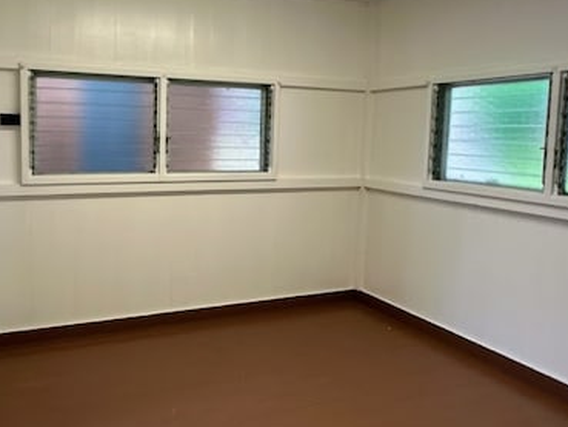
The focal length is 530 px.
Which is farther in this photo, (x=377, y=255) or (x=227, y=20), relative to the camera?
(x=377, y=255)

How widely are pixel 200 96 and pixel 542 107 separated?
7.39 feet

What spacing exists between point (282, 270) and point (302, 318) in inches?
16.3

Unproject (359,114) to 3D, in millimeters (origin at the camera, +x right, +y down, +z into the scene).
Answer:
(633, -851, 4602)

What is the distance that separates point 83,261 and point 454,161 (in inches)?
108

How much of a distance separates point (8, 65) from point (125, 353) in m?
2.01

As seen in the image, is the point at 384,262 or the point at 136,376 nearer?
the point at 136,376

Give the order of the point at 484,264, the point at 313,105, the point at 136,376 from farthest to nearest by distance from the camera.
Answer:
the point at 313,105 → the point at 484,264 → the point at 136,376

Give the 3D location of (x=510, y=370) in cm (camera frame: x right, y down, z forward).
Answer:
(139, 97, 355)

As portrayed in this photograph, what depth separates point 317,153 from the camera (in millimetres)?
4447

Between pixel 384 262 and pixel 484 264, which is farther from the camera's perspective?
pixel 384 262

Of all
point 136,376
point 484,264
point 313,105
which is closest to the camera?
point 136,376

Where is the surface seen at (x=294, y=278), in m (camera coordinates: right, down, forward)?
(0.08, 0.54, 4.51)

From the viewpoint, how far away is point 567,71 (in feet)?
10.2

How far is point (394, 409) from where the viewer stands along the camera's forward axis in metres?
3.01

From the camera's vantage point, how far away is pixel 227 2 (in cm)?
384

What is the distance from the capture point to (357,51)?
4.47m

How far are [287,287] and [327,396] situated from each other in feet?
4.87

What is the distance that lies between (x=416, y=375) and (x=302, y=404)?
33.8 inches

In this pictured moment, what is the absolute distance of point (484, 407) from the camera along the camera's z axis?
310 centimetres

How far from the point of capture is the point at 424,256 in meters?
4.17

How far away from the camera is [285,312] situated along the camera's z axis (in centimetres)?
442

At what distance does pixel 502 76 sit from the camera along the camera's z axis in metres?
3.46
